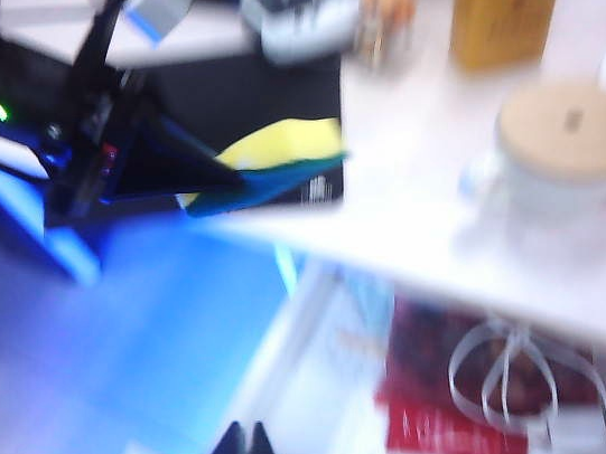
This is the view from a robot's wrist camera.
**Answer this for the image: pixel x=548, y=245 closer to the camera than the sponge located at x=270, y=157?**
no

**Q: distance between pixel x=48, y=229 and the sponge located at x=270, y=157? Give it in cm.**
32.0

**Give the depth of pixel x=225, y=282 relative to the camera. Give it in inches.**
51.6

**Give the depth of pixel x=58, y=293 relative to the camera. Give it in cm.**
137.6

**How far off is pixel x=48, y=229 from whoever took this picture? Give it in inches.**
20.0

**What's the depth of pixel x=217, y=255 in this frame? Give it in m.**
1.363

